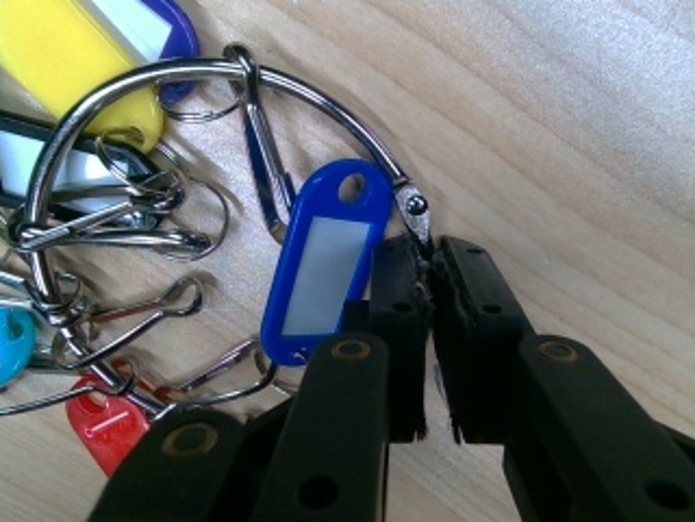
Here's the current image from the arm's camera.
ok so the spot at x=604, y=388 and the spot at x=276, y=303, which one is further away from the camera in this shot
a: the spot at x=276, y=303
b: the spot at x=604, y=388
a
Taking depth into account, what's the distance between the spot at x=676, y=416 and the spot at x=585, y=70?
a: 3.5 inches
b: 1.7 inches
a
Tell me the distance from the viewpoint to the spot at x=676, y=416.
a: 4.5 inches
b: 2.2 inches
a
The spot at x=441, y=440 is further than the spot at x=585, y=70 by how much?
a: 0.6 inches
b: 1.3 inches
b
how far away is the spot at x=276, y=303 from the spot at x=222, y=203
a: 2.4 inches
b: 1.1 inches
b
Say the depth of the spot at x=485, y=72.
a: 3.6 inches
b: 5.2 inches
a
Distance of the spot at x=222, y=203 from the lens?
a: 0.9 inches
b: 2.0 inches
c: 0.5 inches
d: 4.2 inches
d
